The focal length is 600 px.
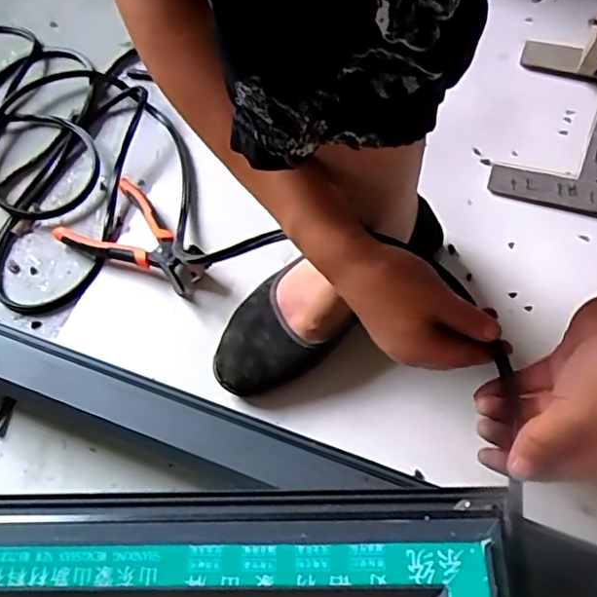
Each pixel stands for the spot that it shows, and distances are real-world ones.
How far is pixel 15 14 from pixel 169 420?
617mm

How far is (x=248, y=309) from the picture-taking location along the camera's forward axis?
0.554 metres

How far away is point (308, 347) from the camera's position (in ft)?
1.707

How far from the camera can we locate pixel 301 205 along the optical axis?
1.228 feet

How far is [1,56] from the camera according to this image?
78.2cm

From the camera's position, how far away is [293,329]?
525 mm

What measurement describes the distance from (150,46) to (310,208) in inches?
5.59

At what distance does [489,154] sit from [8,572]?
1.960ft

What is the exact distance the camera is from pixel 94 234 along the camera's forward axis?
25.91 inches

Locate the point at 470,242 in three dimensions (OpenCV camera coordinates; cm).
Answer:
(17.8, -5.8, 61.6)

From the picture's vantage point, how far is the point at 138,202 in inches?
26.00

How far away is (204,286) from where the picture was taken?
593mm

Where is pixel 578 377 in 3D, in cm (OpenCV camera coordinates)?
(16.0, 4.5, 34.0)

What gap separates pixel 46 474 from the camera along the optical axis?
51.6 centimetres

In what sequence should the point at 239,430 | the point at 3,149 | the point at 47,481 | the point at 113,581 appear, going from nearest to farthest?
1. the point at 113,581
2. the point at 47,481
3. the point at 239,430
4. the point at 3,149

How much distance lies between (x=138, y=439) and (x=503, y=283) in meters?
0.378

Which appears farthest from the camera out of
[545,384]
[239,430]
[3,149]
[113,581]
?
[3,149]

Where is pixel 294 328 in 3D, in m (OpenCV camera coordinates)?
(-0.003, 0.026, 0.524)

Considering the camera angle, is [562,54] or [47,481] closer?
[47,481]

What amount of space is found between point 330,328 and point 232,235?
19.2 centimetres

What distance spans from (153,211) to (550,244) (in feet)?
1.367

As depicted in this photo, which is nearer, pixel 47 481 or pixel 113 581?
pixel 113 581
